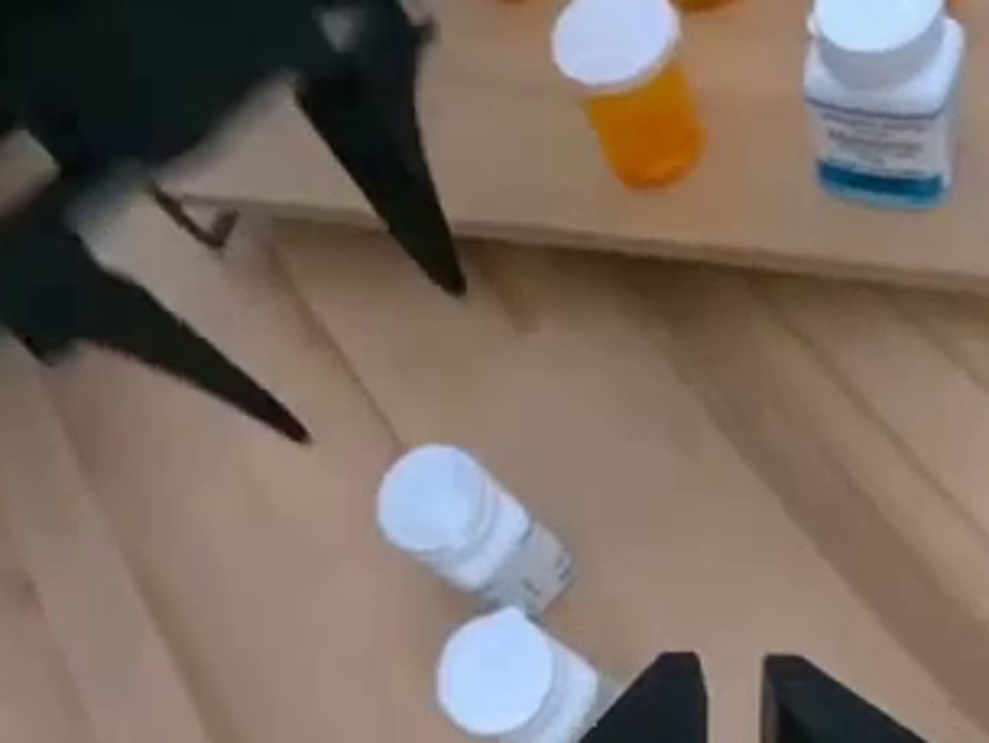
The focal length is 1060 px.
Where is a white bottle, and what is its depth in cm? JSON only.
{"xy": [890, 40], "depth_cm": 31.8}
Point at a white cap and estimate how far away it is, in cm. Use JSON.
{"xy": [617, 24], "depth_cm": 37.0}
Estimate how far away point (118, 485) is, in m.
0.503
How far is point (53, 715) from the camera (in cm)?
47.0
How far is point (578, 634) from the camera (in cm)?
41.8
